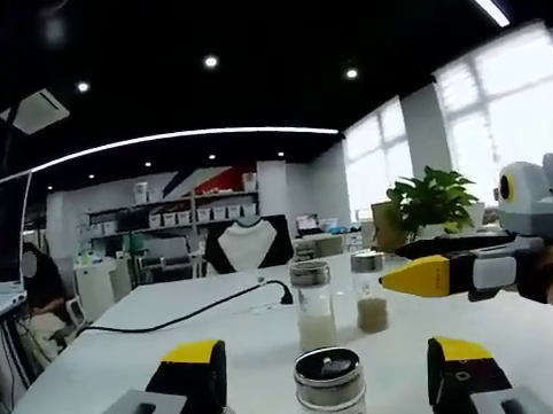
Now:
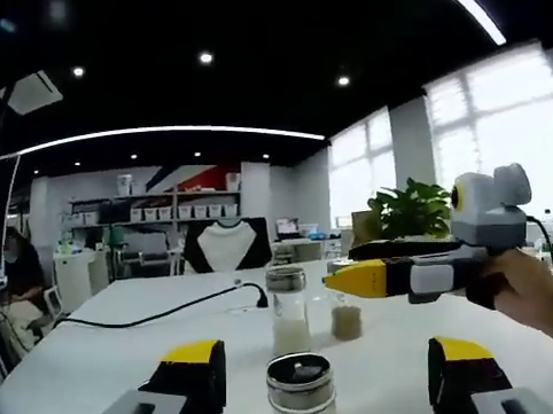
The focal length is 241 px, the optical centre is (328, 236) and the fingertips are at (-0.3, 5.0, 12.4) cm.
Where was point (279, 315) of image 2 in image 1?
[304, 311]
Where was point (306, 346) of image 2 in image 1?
[333, 341]
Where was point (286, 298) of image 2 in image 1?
[310, 293]
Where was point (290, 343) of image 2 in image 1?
[316, 338]
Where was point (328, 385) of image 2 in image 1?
[358, 380]
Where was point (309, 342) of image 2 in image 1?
[335, 336]
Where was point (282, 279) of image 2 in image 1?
[306, 274]
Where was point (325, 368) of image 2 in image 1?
[354, 362]
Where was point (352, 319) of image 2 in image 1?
[378, 311]
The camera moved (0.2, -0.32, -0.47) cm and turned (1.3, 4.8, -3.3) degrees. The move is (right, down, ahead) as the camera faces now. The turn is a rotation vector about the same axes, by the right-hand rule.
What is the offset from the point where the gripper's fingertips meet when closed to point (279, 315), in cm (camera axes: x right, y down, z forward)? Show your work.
Match in image 1: (304, 311)
Lens distortion: small
With the camera's turn undone = (304, 311) rotated by (-1.3, -4.8, 3.3) degrees = (279, 316)
Shift in y = 316 - 315 = 1 px, too small to triangulate
Estimated depth: about 30.0 cm
Right of the camera: about -6.5 cm
Down from the camera: about 10.5 cm
From the fingertips = (right, down, depth) - fingertips = (-6.5, 10.5, 30.0) - (-0.3, 5.0, 12.4) = (-6.2, 5.5, 17.6) cm
Is that point where the fingertips would close? no
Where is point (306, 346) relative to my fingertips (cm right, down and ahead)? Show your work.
Match in image 1: (333, 341)
Lens distortion: small
With the camera's turn undone = (333, 341) rotated by (-1.3, -4.8, 3.3) degrees = (306, 347)
Shift in y = 347 - 346 = 1 px, too small to triangulate
Estimated depth: about 31.5 cm
Right of the camera: about -3.1 cm
Down from the camera: about 15.7 cm
From the fingertips = (right, down, depth) - fingertips = (-3.1, 15.7, 31.5) - (-0.3, 5.0, 12.4) = (-2.8, 10.7, 19.1) cm
Is that point where the fingertips would close? no
